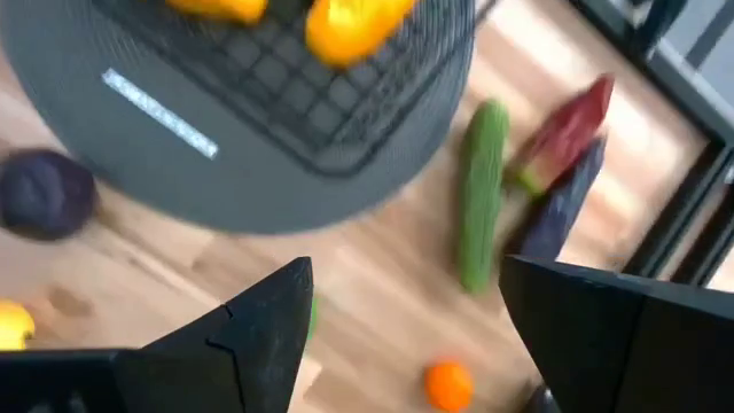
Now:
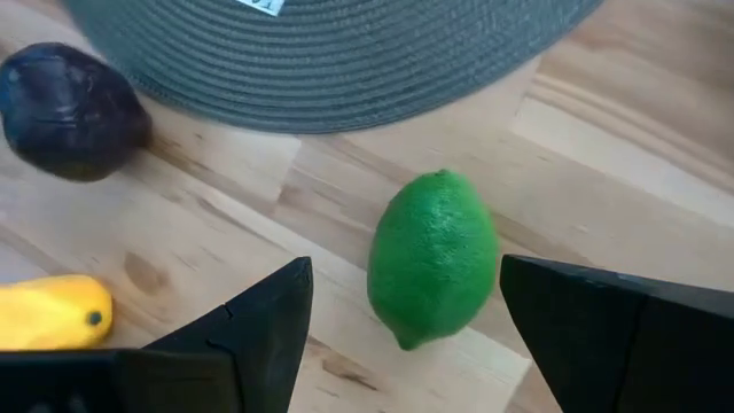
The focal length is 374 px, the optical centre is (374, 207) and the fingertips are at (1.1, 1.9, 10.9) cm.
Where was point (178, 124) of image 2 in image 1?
[121, 204]
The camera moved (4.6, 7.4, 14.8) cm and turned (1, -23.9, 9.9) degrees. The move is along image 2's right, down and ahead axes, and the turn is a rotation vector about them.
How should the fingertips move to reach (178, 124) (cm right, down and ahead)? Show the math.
In image 1: (121, 204)
Lens distortion: small
Without the rotation = (121, 204) rotated by (-1, 23.9, -9.9) degrees = (309, 235)
Disparity in x = 309 - 178 = 131 px
Pixels from centre = 309 - 374 = -65 px
Depth = (focal length * move right - pixels from centre * move ahead) / disparity = (374 * 4.6 - (-65) * 14.8) / 131 = (1720.4 - (-962)) / 131 = 2682.4 / 131 = 20.5 cm
Right of the camera ≈ -10.9 cm
Down from the camera ≈ -4.6 cm
From the fingertips = (right, down, depth) - fingertips = (-10.9, -4.6, 20.5) - (1.1, 1.9, 10.9) = (-12.0, -6.5, 9.6) cm
Between the fingers? no
